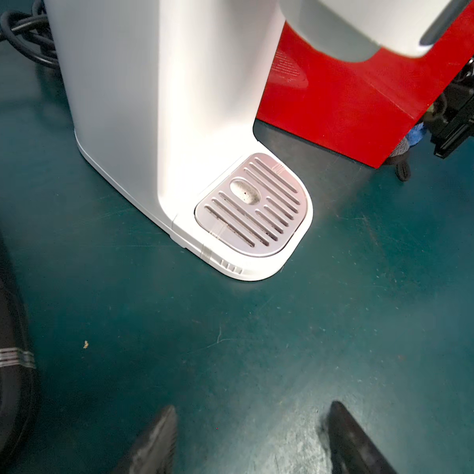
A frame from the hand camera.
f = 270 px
From the camera's view, relative to the white machine seen at (165, 64), the drip tray seen at (252, 213) is on the right.
Judged by distance to the camera, the white machine seen at (165, 64) versus the drip tray seen at (252, 213) is closer.
Along the image's vertical axis, the drip tray seen at (252, 213) is displaced from the white machine seen at (165, 64) in this direction: down.
